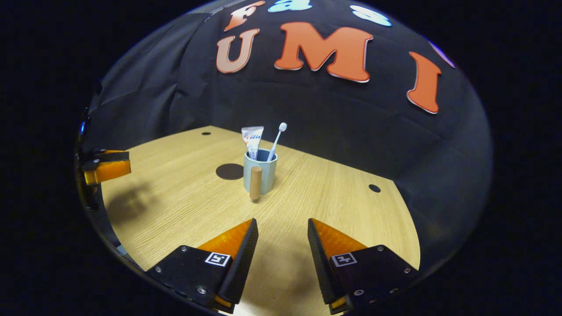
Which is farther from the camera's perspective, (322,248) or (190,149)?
(190,149)

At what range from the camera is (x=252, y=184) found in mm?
282

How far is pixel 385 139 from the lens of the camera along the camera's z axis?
42.1 cm

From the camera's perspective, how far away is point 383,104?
0.355 meters

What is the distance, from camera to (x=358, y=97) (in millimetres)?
391

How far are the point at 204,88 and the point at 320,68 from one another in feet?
2.383

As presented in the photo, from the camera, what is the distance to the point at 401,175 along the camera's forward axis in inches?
17.57

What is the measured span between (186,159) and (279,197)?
1.243 ft

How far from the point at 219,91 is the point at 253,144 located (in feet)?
2.094

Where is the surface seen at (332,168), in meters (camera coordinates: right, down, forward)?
(0.204, 0.028, 0.552)

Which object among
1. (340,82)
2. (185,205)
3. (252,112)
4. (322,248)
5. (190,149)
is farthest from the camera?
(252,112)

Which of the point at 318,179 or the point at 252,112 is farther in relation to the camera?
the point at 252,112

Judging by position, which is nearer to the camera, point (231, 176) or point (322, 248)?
point (322, 248)

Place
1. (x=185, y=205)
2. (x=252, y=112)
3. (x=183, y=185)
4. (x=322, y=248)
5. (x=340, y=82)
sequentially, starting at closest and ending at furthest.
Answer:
(x=322, y=248), (x=185, y=205), (x=183, y=185), (x=340, y=82), (x=252, y=112)

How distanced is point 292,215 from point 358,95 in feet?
1.573

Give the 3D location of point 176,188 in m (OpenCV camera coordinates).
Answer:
(-0.281, 0.079, 0.289)

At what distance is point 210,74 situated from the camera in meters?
0.614

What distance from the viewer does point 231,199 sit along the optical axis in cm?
30.7

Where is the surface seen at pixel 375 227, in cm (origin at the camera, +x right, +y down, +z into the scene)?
(24.4, 19.5, 27.5)

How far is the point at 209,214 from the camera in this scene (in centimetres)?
24.3

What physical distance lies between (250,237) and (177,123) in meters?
1.006

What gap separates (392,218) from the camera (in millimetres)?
304

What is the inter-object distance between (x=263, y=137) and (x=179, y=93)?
712 mm
